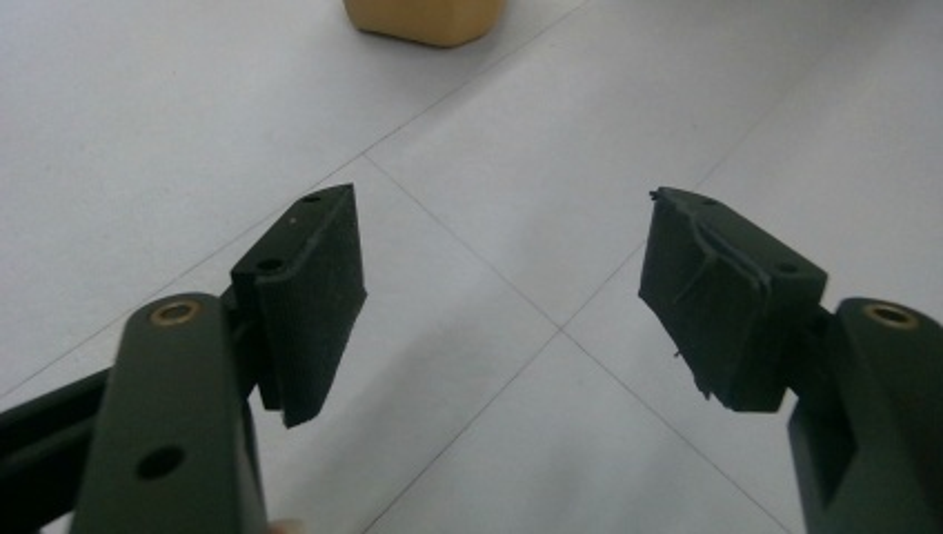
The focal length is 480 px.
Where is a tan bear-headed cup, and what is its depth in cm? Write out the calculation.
Location: (441, 23)
Edge pixels: (352, 23), (492, 23)
Size in the image = 492 - 352 = 140 px
Actual size ≈ 5.6 cm
Depth = focal length × actual size / size in the image = 480 × 5.6 / 140 = 19.2 cm
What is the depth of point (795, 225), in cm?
16.4
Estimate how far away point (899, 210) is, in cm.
16.9
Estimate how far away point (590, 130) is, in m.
0.18
